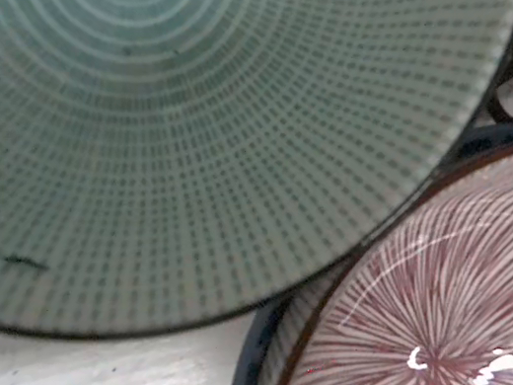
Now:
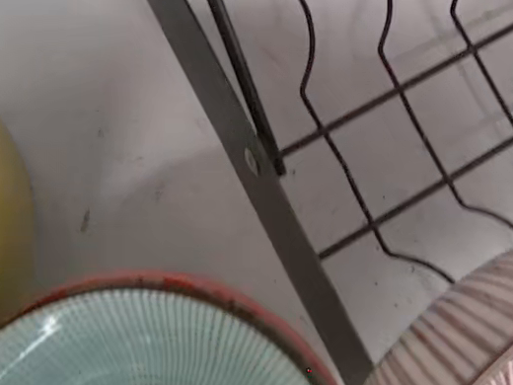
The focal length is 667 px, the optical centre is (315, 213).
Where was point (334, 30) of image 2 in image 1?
out of view
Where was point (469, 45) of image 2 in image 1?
out of view
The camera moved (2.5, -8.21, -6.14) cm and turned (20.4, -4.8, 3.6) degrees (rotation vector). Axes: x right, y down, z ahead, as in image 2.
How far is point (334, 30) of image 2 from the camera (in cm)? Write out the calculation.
In image 1: out of view, so can't triangulate
Depth by eye ≈ 26.9 cm
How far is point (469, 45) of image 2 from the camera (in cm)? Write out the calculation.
In image 1: out of view, so can't triangulate
Depth by eye ≈ 27.4 cm
